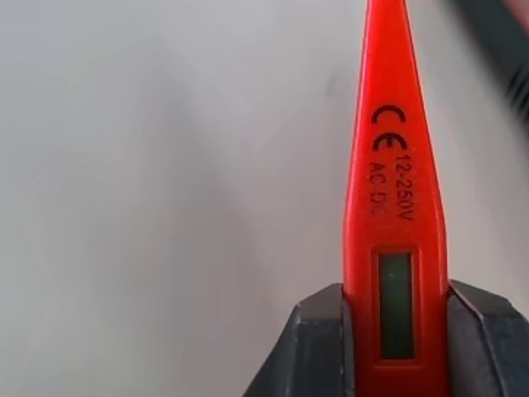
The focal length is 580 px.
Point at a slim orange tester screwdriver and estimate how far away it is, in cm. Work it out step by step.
Location: (389, 212)
Edges: (344, 282), (447, 278)
Span in the image = sqrt((447 - 344)**2 + (282 - 278)**2) = 103 px
Real span ~ 1.5 cm
Depth = focal length * real span / span in the image = 580 * 1.5 / 103 = 8.4 cm
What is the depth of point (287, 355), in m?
0.07
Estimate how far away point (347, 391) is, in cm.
6.7
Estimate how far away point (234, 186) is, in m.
0.13
